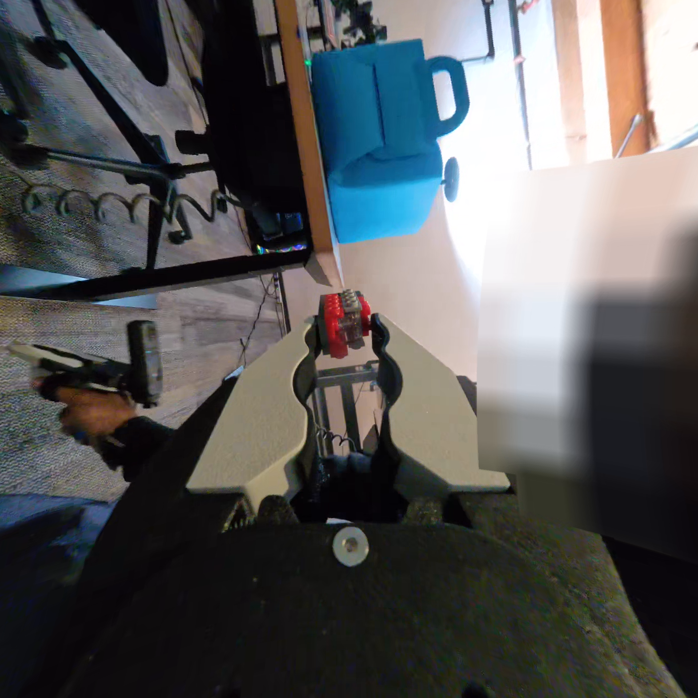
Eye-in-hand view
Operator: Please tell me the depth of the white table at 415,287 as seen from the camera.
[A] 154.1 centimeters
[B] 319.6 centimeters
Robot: B
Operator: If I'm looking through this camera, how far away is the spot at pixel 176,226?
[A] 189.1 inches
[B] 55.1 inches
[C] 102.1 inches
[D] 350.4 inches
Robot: B
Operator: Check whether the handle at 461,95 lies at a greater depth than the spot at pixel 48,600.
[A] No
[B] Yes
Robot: B
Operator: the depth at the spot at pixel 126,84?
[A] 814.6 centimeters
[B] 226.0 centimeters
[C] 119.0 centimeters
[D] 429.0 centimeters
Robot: C
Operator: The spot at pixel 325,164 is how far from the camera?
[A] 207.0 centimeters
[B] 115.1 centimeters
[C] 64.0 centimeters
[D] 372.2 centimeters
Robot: C
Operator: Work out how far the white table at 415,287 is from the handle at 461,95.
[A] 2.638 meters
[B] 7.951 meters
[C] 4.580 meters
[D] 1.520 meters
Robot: A
